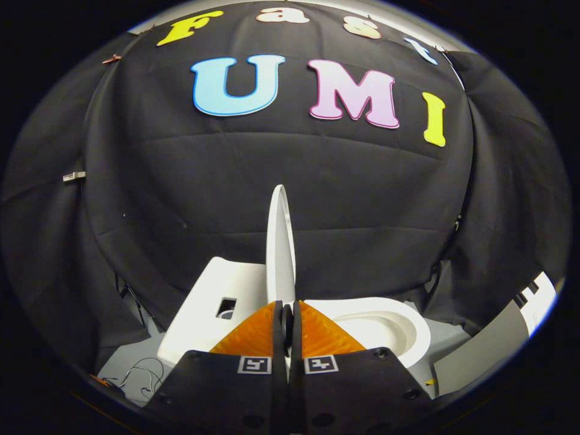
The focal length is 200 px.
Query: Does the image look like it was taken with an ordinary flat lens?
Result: No, it has a curved fisheye look with dark, rounded edges.
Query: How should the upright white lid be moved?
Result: Swing it gently, without forcing it.
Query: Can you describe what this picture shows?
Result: A gripper with orange fingers is at a white toilet-like object with its lid upright, in front of a black cloth backdrop with colourful letters reading "Fast UMI".
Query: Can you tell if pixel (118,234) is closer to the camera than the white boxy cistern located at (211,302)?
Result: no
